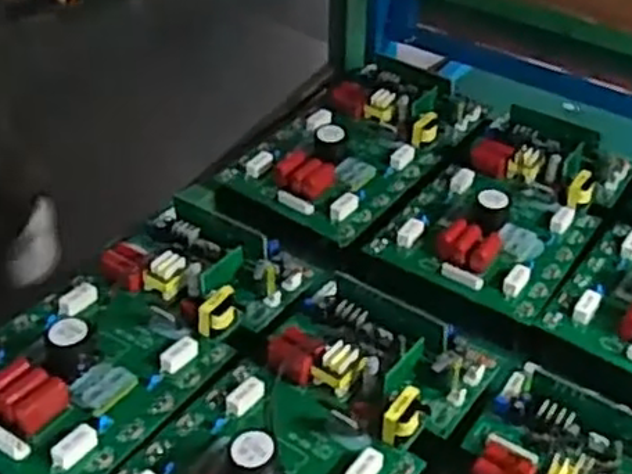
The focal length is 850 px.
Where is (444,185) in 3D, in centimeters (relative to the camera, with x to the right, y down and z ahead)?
(9.8, -4.0, 64.3)

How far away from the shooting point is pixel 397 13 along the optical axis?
0.878 m

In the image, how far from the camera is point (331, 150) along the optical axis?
643 mm

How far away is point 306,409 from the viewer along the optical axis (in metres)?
0.487

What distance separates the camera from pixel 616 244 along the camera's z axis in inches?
23.09

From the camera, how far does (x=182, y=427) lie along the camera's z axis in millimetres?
472

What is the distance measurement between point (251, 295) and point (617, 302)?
236mm

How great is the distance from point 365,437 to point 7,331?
224mm

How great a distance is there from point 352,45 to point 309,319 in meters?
0.348

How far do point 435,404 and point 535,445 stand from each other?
0.193 ft

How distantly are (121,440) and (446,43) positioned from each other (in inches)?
22.72

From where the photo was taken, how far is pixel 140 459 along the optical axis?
0.455 metres

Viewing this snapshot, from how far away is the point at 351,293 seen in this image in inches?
20.96

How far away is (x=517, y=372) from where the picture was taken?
1.649ft

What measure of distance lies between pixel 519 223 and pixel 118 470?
12.78 inches

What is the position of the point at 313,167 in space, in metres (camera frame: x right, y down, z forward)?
(-0.001, -0.053, 0.632)

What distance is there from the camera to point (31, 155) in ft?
6.373

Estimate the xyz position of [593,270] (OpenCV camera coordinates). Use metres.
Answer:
(0.188, 0.022, 0.570)
